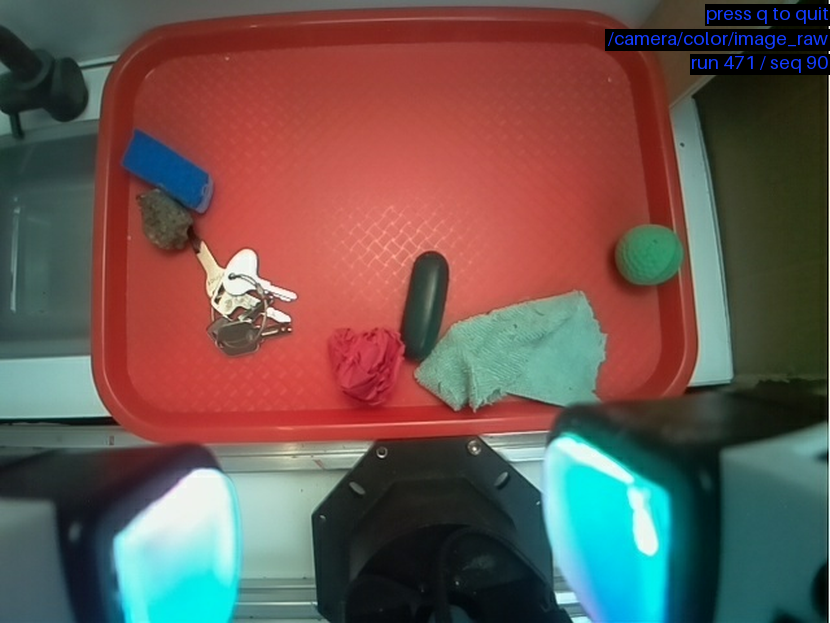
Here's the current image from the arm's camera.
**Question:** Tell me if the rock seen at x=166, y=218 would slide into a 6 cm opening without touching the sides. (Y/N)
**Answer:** Y

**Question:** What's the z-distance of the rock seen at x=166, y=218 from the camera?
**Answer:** About 26.9 cm

